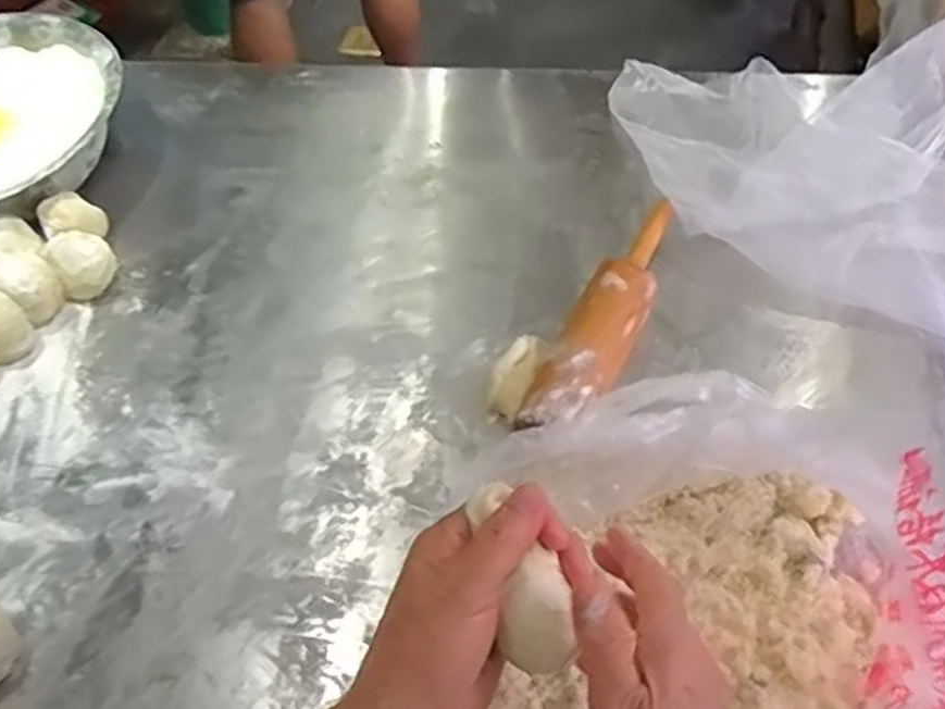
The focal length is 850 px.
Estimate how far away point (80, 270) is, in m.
0.723
